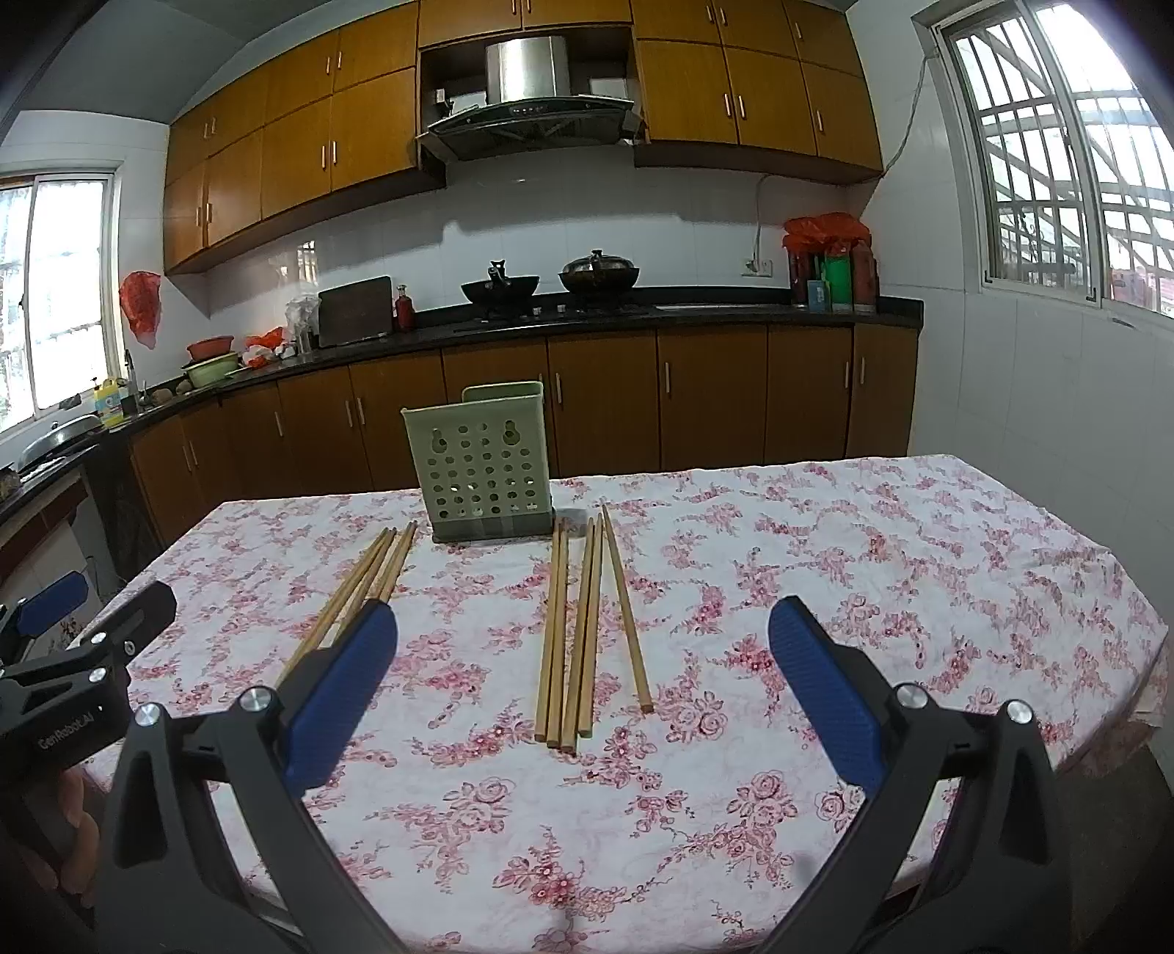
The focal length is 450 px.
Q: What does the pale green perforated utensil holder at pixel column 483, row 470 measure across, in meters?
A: 0.131 m
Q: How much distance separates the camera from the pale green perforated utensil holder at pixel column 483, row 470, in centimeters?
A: 42.5 cm
